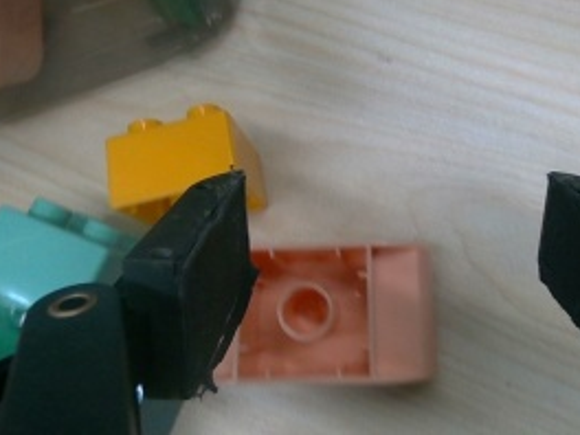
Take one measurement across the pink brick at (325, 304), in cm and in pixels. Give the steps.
Physical span ≈ 3.0 cm
Opposite edges: (325, 249), (325, 381)
Apparent span = 381 - 249 = 132 px
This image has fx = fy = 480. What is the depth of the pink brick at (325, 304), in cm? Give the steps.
Depth = focal length * physical span / apparent span = 480 * 3.0 / 132 = 10.9 cm
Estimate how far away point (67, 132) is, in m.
0.154
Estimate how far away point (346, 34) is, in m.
0.159
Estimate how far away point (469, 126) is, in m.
0.147
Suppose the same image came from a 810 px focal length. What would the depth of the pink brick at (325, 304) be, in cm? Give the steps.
Depth = focal length * physical span / apparent span = 810 * 3.0 / 132 = 18.4 cm
